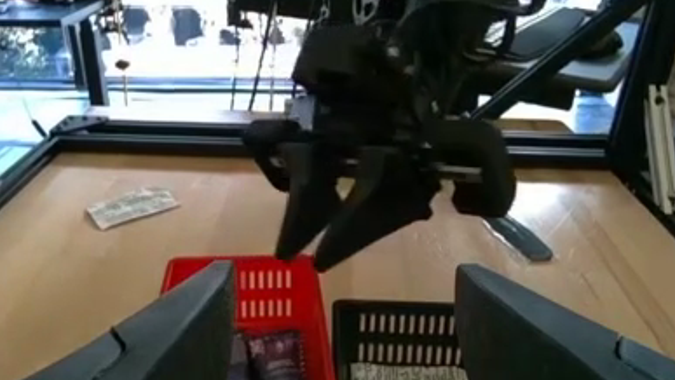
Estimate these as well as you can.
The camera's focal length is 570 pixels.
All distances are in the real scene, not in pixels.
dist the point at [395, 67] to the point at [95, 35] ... 84.8 in
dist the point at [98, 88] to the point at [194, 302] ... 95.9 in
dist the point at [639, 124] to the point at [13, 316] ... 27.6 in
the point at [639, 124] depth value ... 27.6 in
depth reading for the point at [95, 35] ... 85.1 in
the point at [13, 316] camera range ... 17.4 in
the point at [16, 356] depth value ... 15.9 in
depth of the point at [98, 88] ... 89.4 in
